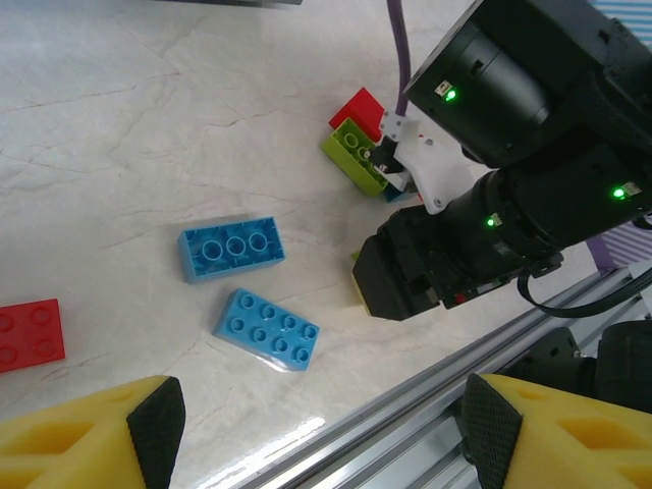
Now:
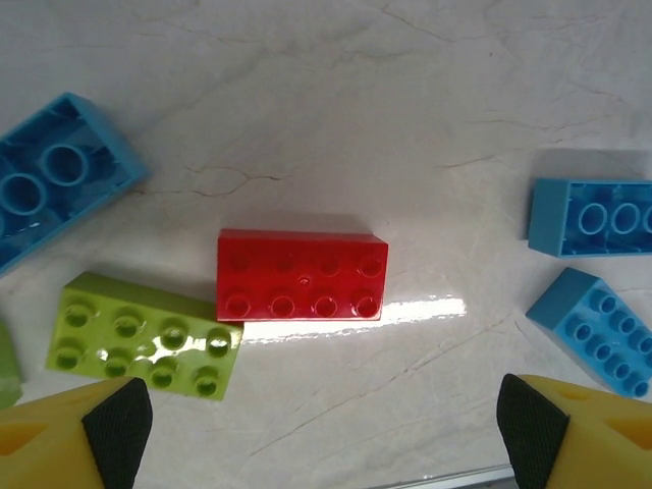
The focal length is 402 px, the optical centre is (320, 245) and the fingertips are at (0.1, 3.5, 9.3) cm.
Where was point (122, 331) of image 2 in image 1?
out of view
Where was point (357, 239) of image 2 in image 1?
[28, 302]
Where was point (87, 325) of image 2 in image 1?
out of view
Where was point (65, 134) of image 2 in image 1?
out of view
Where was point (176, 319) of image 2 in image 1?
out of view
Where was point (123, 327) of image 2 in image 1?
out of view
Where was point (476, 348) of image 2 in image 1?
[181, 371]
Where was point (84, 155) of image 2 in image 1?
out of view
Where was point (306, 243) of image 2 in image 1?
out of view
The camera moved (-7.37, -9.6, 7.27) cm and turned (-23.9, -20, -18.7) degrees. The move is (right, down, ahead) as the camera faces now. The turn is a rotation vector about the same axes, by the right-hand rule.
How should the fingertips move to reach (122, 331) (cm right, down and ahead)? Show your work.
Match in image 1: out of view, so can't triangulate
Depth: about 14.0 cm
Right of the camera = (x - centre x) * depth / focal length = (122 - 320) * 14.0 / 402 = -6.9 cm
Down from the camera = (y - centre y) * depth / focal length = (331 - 245) * 14.0 / 402 = 3.0 cm
From the fingertips = (right, down, depth) - fingertips = (-6.9, 3.0, 14.0) - (0.1, 3.5, 9.3) = (-7.0, -0.5, 4.7) cm
Would closing now pinch that exact spot? no
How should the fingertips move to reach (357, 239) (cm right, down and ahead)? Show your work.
Match in image 1: (28, 302)
Lens distortion: small
Without the rotation = (28, 302) rotated by (23.9, 20, 18.7) degrees = (216, 69)
Parallax in y = 69 - 239 = -170 px
Pixels from centre = 69 - 245 = -176 px
Depth = (focal length * move down - pixels from centre * move ahead) / parallax = (402 * (-9.6) - (-176) * 7.27) / (-170) = (-3859.2 - (-1279.52)) / (-170) = -2579.68 / (-170) = 15.2 cm
Right of the camera = (x - centre x) * depth / focal length = (357 - 320) * 15.2 / 402 = 1.4 cm
Down from the camera = (y - centre y) * depth / focal length = (239 - 245) * 15.2 / 402 = -0.2 cm
From the fingertips = (right, down, depth) - fingertips = (1.4, -0.2, 15.2) - (0.1, 3.5, 9.3) = (1.3, -3.7, 5.9) cm
Would closing now pinch that exact spot? no
